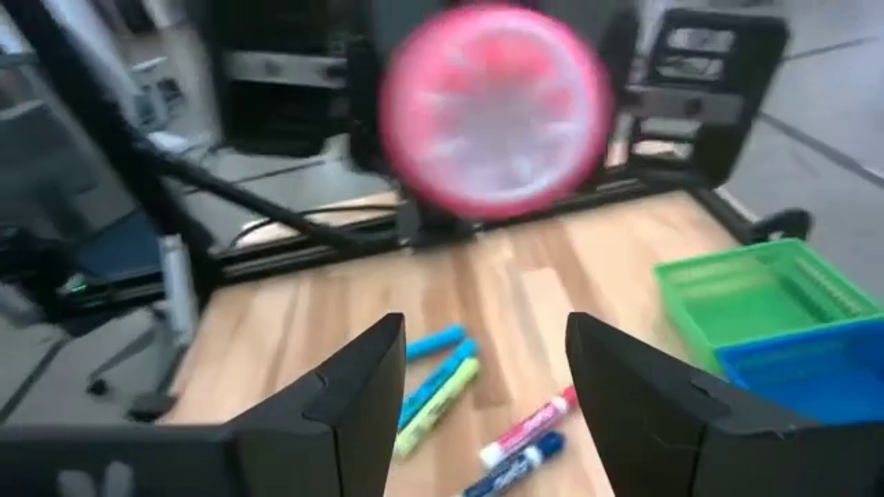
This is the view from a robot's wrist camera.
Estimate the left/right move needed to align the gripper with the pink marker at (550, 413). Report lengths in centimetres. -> That's 8.6 cm to the right.
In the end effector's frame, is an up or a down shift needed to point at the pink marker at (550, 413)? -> Go down.
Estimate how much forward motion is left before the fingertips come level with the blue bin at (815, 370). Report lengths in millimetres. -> Around 237 mm to go.
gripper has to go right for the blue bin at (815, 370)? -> Yes
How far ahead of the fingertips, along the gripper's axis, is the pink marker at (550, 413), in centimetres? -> 23.5 cm more.
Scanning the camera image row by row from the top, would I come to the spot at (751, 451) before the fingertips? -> No.
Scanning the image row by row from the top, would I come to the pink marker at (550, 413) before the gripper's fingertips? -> No.
